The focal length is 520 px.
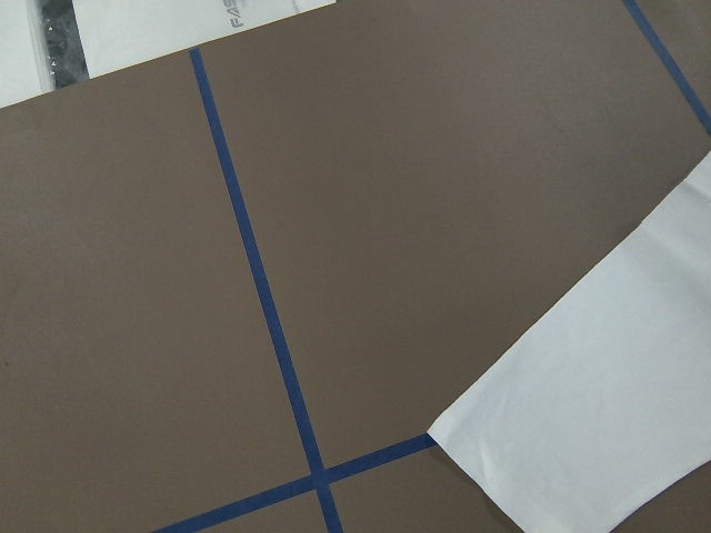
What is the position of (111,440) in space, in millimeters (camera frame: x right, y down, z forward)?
(-181, 127, 383)

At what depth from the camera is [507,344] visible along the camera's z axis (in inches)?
15.40

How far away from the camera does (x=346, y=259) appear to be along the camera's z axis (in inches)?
16.42

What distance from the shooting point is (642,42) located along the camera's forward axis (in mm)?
465

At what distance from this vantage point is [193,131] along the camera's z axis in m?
0.458

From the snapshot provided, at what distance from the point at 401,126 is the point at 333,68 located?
86 mm

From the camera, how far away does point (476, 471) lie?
1.200 feet

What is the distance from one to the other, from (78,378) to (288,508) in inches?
7.46

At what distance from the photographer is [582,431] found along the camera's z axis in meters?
0.370

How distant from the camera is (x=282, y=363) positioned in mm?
394

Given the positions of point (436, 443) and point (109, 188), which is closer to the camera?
point (436, 443)

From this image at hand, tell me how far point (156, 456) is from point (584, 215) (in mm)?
380

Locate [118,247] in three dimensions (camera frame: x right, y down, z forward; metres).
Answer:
(-0.197, -0.019, 0.428)

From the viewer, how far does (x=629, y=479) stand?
35.9 cm

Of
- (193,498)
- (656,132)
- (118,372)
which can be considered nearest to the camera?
(193,498)

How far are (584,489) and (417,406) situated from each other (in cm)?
12.7

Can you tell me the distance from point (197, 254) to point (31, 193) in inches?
6.38

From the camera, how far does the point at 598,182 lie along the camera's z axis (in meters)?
0.427

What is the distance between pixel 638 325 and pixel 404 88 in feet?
0.904

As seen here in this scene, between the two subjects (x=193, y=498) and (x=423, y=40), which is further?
(x=423, y=40)

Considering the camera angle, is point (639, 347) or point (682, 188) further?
point (682, 188)

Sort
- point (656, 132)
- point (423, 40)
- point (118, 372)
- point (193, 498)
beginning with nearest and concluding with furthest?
point (193, 498)
point (118, 372)
point (656, 132)
point (423, 40)

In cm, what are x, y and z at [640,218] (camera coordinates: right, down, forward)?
(22.9, -4.1, 41.6)
